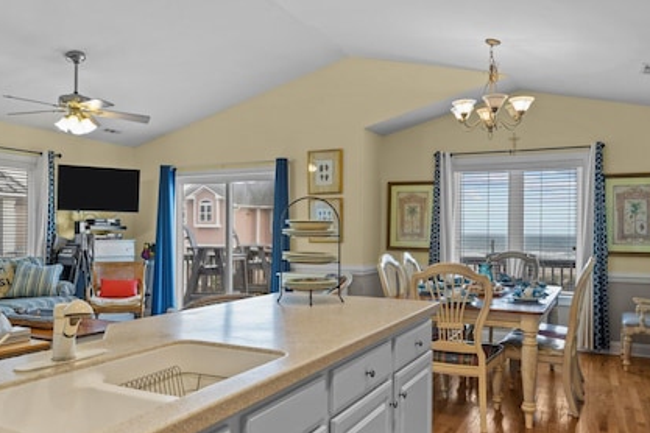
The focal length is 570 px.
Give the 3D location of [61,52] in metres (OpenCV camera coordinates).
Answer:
(-2.32, -1.44, 5.01)

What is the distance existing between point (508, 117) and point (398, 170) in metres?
1.37

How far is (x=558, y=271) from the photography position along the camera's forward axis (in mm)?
6281

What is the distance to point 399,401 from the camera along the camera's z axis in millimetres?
2262

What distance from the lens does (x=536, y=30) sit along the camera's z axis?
4.05m

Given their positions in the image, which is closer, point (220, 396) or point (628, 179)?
point (220, 396)

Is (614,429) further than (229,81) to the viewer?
No

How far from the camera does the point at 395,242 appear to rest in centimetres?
689

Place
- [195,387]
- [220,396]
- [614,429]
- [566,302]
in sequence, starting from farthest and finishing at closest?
[566,302]
[614,429]
[195,387]
[220,396]

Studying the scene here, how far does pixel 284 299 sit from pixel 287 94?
454cm

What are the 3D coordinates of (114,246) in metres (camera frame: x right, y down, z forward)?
(-2.65, 0.38, 7.13)

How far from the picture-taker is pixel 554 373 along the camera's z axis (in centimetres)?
482

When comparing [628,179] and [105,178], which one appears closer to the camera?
[628,179]

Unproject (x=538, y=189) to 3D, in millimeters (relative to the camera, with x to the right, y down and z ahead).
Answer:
(2358, -298, 6357)

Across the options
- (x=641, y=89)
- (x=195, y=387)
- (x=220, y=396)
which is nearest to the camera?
(x=220, y=396)

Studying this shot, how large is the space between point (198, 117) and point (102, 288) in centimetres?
246

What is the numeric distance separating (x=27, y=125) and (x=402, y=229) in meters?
4.61

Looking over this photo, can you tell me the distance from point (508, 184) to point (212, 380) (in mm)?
5385

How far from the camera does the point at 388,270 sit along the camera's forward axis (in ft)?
14.6

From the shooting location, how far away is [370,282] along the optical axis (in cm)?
653

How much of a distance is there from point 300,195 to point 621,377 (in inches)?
147

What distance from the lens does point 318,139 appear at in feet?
22.0

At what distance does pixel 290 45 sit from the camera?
228 inches
